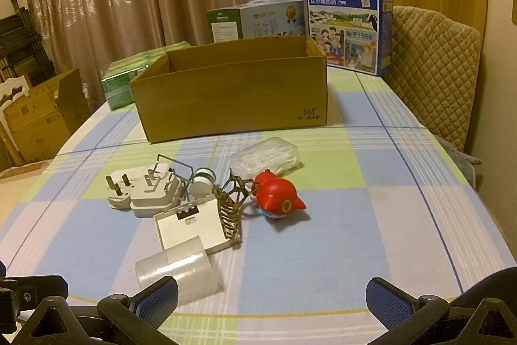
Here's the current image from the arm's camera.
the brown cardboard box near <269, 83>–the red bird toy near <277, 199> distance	23 cm
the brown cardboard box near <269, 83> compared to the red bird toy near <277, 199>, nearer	The red bird toy
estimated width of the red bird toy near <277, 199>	4 cm
